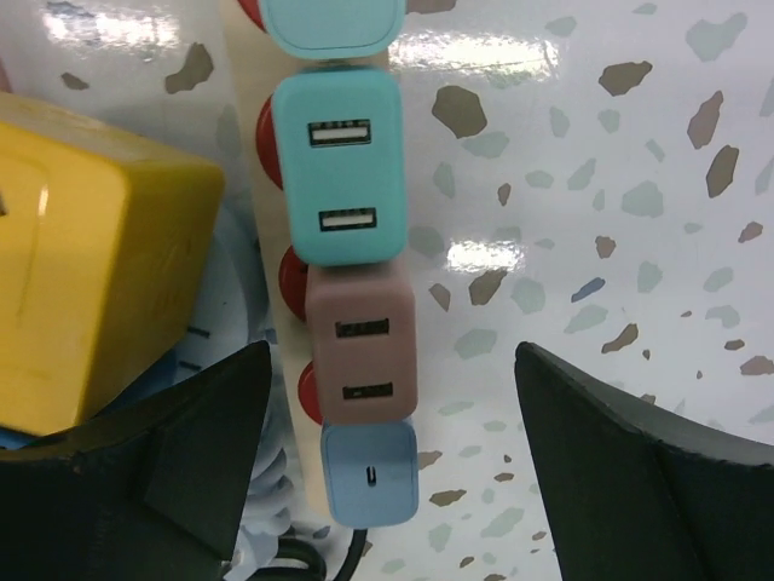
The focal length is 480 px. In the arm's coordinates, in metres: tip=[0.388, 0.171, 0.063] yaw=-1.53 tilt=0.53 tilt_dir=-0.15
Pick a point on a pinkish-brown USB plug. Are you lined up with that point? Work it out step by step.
Pinkish-brown USB plug: at (359, 345)
Where the gripper would land: (392, 355)
Gap right in the image ≈ -0.011 m
Gap up in the image ≈ 0.019 m
Image right, in the arm's axes = (cos(yaw), sin(yaw)) = (cos(-1.53), sin(-1.53)) = (0.041, -0.999)
Image up, in the arm's axes = (-sin(yaw), cos(yaw)) = (0.999, 0.041)
Move = gap right * image right + gap up * image up = -0.011 * (0.041, -0.999) + 0.019 * (0.999, 0.041) = (0.019, 0.012) m
New position = tip + move = (0.388, 0.171) + (0.019, 0.012) = (0.407, 0.183) m
Length of the move = sqrt(0.019^2 + 0.012^2) = 0.022 m
Lined up (within 0.02 m)? 0.022 >= 0.02, so no
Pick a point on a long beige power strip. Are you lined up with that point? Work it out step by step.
Long beige power strip: at (286, 303)
Where the gripper would land: (392, 355)
Gap right in the image ≈ -0.035 m
Gap up in the image ≈ 0.011 m
Image right, in the arm's axes = (cos(yaw), sin(yaw)) = (cos(-1.53), sin(-1.53)) = (0.041, -0.999)
Image up, in the arm's axes = (-sin(yaw), cos(yaw)) = (0.999, 0.041)
Move = gap right * image right + gap up * image up = -0.035 * (0.041, -0.999) + 0.011 * (0.999, 0.041) = (0.010, 0.035) m
New position = tip + move = (0.388, 0.171) + (0.010, 0.035) = (0.398, 0.206) m
Length of the move = sqrt(0.010^2 + 0.035^2) = 0.036 m
Lined up (within 0.02 m)? 0.036 >= 0.02, so no
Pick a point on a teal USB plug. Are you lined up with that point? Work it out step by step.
Teal USB plug: at (336, 170)
Where the gripper would land: (392, 355)
Gap right in the image ≈ -0.015 m
Gap up in the image ≈ 0.060 m
Image right, in the arm's axes = (cos(yaw), sin(yaw)) = (cos(-1.53), sin(-1.53)) = (0.041, -0.999)
Image up, in the arm's axes = (-sin(yaw), cos(yaw)) = (0.999, 0.041)
Move = gap right * image right + gap up * image up = -0.015 * (0.041, -0.999) + 0.060 * (0.999, 0.041) = (0.059, 0.017) m
New position = tip + move = (0.388, 0.171) + (0.059, 0.017) = (0.447, 0.188) m
Length of the move = sqrt(0.059^2 + 0.017^2) = 0.061 m
Lined up (within 0.02 m)? 0.061 >= 0.02, so no
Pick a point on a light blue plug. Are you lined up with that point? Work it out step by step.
Light blue plug: at (368, 472)
Where the gripper would land: (392, 355)
Gap right in the image ≈ -0.010 m
Gap up in the image ≈ -0.028 m
Image right, in the arm's axes = (cos(yaw), sin(yaw)) = (cos(-1.53), sin(-1.53)) = (0.041, -0.999)
Image up, in the arm's axes = (-sin(yaw), cos(yaw)) = (0.999, 0.041)
Move = gap right * image right + gap up * image up = -0.010 * (0.041, -0.999) + (-0.028) * (0.999, 0.041) = (-0.028, 0.009) m
New position = tip + move = (0.388, 0.171) + (-0.028, 0.009) = (0.360, 0.180) m
Length of the move = sqrt((-0.028)^2 + 0.009^2) = 0.029 m
Lined up (within 0.02 m)? 0.029 >= 0.02, so no
